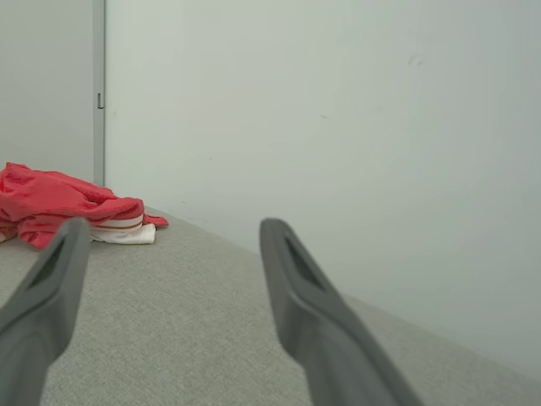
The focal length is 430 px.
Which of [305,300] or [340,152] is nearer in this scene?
[305,300]

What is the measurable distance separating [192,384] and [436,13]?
1.711 ft

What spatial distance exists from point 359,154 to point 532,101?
8.01 inches

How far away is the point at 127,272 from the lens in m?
0.435

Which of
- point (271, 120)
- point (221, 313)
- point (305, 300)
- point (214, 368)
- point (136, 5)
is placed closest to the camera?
point (305, 300)

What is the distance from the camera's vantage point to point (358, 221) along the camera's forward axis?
2.218 feet

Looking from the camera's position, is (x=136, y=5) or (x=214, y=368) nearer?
(x=214, y=368)

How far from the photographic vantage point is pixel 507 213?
1.893 feet

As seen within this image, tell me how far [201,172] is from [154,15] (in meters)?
0.329

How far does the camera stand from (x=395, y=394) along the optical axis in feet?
0.224

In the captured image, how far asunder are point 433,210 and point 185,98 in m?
0.469

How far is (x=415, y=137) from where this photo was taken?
614mm

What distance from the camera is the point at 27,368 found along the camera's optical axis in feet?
0.216

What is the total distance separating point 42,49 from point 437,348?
84.4 centimetres

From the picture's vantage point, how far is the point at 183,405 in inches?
11.34

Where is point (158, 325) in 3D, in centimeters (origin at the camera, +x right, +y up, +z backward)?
(-9.7, -10.8, -36.0)

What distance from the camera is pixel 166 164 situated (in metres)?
0.871

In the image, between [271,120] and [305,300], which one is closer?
[305,300]

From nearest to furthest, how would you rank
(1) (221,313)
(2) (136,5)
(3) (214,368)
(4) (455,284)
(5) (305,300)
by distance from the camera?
(5) (305,300) < (3) (214,368) < (1) (221,313) < (4) (455,284) < (2) (136,5)

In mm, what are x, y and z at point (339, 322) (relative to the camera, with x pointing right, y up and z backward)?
(12, -21, -79)

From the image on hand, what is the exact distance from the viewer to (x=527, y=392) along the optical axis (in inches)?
15.99

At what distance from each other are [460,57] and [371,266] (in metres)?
0.300

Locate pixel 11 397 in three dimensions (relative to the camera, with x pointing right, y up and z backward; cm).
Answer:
(-4.1, -3.2, -6.0)
